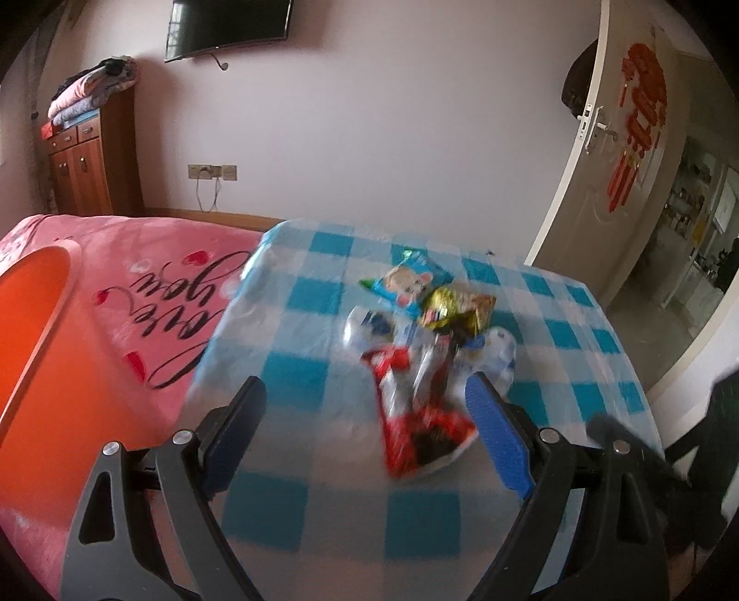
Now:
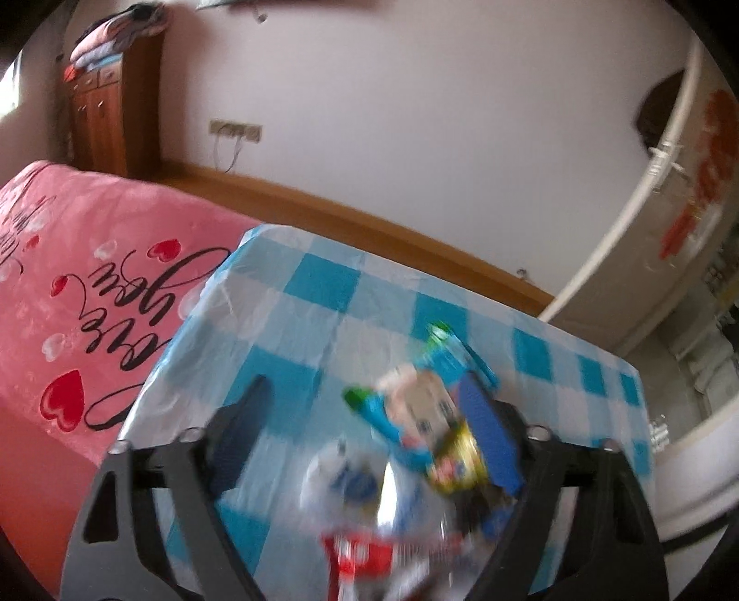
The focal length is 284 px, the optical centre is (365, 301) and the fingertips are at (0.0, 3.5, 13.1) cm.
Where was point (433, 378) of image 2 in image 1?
[408, 270]
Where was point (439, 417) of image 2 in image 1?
[416, 286]
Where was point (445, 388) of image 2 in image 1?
[417, 274]
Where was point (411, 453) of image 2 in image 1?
[405, 309]
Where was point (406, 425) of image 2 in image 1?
[398, 290]
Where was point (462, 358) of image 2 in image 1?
[424, 260]
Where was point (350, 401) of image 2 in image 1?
[363, 284]
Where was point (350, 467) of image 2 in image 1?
[371, 313]
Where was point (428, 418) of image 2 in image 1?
[411, 287]
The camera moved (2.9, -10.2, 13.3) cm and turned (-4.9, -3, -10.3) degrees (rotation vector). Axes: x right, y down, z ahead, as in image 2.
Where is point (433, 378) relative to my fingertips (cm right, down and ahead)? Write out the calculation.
In image 1: (408, 270)
Lens distortion: small
Corrected for the turn = (408, 270) rotated by (4.9, 3, 10.3) degrees = (431, 255)
Disparity in y = 255 - 378 = -123 px
Pixels from centre = 255 - 301 = -46 px
Depth = (focal length · move down - pixels from centre · move ahead) / disparity = (284 · (-10.2) - (-46) · 13.3) / (-123) = (-2896.8 - (-611.8)) / (-123) = -2285 / (-123) = 18.6 cm
Right of the camera ≈ 4.7 cm
Down from the camera ≈ 5.3 cm
Offset = (right, down, depth) - fingertips = (4.7, 5.3, 18.6) - (0.0, 3.5, 13.1) = (4.7, 1.8, 5.5) cm
Between the fingers? no
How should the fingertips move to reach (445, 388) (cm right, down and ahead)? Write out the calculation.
In image 1: (417, 274)
Lens distortion: small
Corrected for the turn = (417, 274) rotated by (4.9, 3, 10.3) degrees = (439, 260)
Disparity in y = 260 - 388 = -128 px
Pixels from centre = 260 - 301 = -41 px
Depth = (focal length · move down - pixels from centre · move ahead) / disparity = (284 · (-10.2) - (-41) · 13.3) / (-128) = (-2896.8 - (-545.3)) / (-128) = -2351.5 / (-128) = 18.4 cm
Right of the camera ≈ 5.6 cm
Down from the camera ≈ 5.9 cm
Offset = (right, down, depth) - fingertips = (5.6, 5.9, 18.4) - (0.0, 3.5, 13.1) = (5.6, 2.4, 5.3) cm
Between the fingers? no
